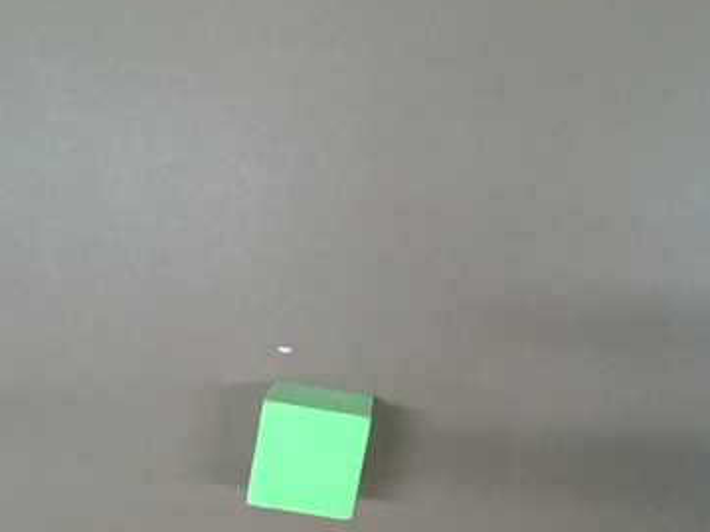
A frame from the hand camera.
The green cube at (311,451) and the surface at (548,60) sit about 10.3 inches from each other.
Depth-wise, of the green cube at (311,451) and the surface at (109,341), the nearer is the green cube at (311,451).
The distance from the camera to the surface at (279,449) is 16.2 inches.
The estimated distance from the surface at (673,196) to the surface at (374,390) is 8.2 inches.
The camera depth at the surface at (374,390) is 18.4 inches.
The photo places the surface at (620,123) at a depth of 18.0 inches.
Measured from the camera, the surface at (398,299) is 18.3 inches away.
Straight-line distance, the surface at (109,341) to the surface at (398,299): 7.2 inches.
